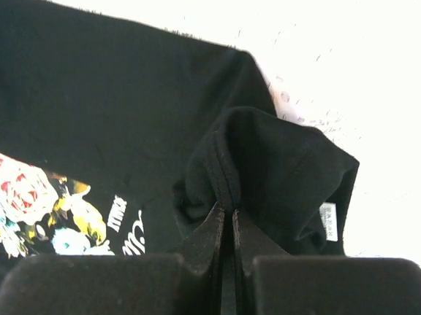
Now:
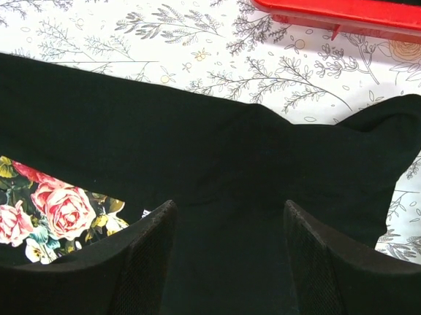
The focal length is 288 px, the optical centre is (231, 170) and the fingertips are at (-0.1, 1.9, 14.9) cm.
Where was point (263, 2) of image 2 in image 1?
out of view
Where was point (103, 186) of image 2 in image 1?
[59, 166]
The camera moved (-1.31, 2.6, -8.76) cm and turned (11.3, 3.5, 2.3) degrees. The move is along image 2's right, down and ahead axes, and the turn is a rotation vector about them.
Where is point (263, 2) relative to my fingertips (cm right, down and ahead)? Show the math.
Match in image 1: out of view, so can't triangulate
Estimated depth ≈ 19.3 cm
Right of the camera = (x - centre x) × depth / focal length = (263 - 231) × 19.3 / 288 = 2.1 cm
Down from the camera = (y - centre y) × depth / focal length = (2 - 170) × 19.3 / 288 = -11.3 cm
From the fingertips = (right, down, depth) - fingertips = (2.1, -11.3, 19.3) - (-0.1, 1.9, 14.9) = (2.2, -13.2, 4.4) cm
If I closed now, would that point be between the fingertips? no
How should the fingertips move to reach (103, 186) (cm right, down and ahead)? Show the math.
Match in image 1: (59, 166)
Lens distortion: small
With the camera's turn undone = (59, 166) rotated by (-11.3, -3.5, -2.3) degrees = (32, 232)
Disparity in x = 32 - 103 = -71 px
Pixels from centre = 32 - 231 = -199 px
Depth = (focal length × move right - pixels from centre × move ahead) / disparity = (288 × (-1.31) - (-199) × (-8.76)) / (-71) = (-377.28 - 1743.24) / (-71) = -2120.52 / (-71) = 29.9 cm
Right of the camera = (x - centre x) × depth / focal length = (103 - 231) × 29.9 / 288 = -13.3 cm
Down from the camera = (y - centre y) × depth / focal length = (186 - 170) × 29.9 / 288 = 1.7 cm
From the fingertips = (right, down, depth) - fingertips = (-13.3, 1.7, 29.9) - (-0.1, 1.9, 14.9) = (-13.2, -0.2, 15.0) cm
If I closed now, would that point be between the fingertips? no
